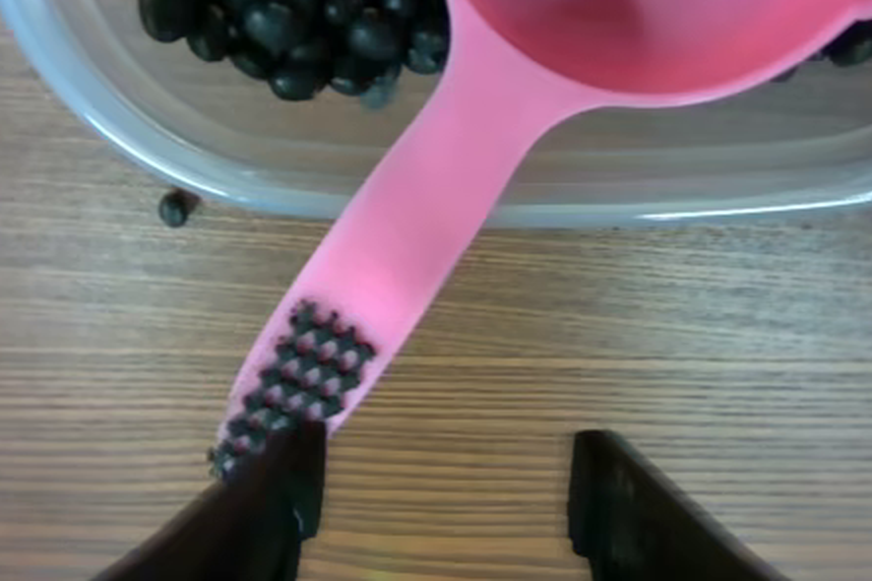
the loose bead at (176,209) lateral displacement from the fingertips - left 8.0 cm
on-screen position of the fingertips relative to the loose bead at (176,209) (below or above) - below
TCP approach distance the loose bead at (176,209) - 10.0 cm
